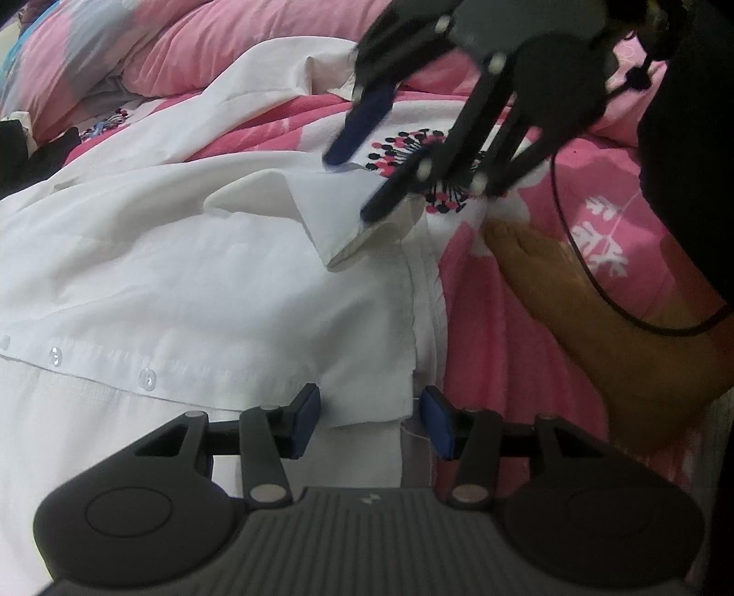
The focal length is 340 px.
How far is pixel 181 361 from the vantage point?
0.150 metres

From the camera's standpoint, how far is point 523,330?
0.191 meters

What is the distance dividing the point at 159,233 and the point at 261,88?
0.568 feet

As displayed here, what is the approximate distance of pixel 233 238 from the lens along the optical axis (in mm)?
190

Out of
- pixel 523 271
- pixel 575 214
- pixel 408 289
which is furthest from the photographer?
pixel 575 214

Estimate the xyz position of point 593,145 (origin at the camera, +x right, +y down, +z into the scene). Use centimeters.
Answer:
(28.8, -21.7, 34.1)

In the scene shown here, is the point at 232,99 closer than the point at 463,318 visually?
No

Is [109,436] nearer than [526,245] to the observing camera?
Yes

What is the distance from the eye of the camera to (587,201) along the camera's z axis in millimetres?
296

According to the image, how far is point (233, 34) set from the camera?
285 mm

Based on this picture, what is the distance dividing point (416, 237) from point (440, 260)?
0.023 meters

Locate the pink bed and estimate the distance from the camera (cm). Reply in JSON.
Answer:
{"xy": [528, 321], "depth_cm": 19.7}

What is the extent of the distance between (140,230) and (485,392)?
23.3 centimetres

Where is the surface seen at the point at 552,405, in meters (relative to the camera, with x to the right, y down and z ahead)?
(0.099, 0.052, 0.167)

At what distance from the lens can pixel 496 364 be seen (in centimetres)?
17.1

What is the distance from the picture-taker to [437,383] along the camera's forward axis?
0.153 metres

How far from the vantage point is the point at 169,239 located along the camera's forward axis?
188mm

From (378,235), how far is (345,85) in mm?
226
